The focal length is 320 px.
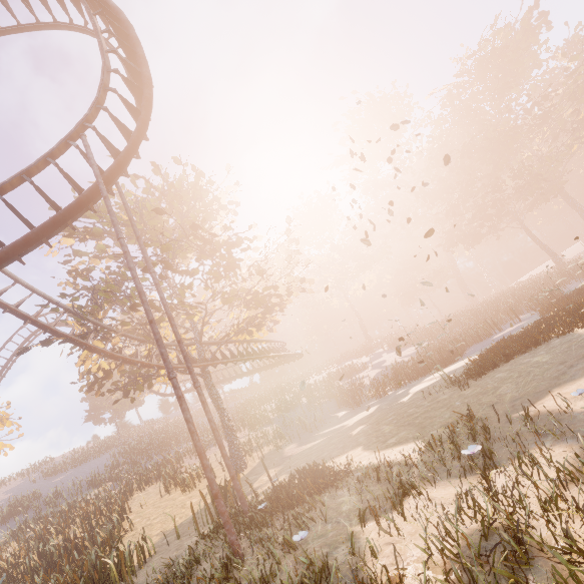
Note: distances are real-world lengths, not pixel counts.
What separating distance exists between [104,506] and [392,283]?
50.3 m

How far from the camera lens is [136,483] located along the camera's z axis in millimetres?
23535

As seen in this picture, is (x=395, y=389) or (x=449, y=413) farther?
(x=395, y=389)

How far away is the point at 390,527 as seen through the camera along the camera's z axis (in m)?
4.60

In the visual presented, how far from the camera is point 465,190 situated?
43.0m

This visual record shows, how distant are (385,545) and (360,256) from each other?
4405cm

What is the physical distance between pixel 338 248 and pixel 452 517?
43710mm

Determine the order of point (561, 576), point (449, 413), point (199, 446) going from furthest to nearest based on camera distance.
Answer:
point (449, 413) > point (199, 446) > point (561, 576)

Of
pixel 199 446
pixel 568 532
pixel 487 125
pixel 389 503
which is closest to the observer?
pixel 568 532

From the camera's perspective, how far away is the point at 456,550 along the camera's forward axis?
3836 millimetres

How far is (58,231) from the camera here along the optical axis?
35.2ft

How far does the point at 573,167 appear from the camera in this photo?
199ft

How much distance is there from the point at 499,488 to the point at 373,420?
30.0ft

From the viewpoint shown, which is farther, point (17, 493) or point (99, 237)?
point (17, 493)

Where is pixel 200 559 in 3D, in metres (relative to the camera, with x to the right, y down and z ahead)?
(-2.05, 6.00, 7.06)

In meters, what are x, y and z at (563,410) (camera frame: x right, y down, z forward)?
(5.12, 2.24, 6.12)

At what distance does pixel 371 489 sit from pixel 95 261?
21.6 m

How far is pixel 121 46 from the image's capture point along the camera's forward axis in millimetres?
11198

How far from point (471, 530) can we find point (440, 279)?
54499 millimetres

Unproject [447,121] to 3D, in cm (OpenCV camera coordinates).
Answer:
(2238, -2459, 4713)

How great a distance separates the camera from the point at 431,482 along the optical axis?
19.2 ft

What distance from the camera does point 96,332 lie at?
52.4 feet

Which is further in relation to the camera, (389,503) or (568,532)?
(389,503)
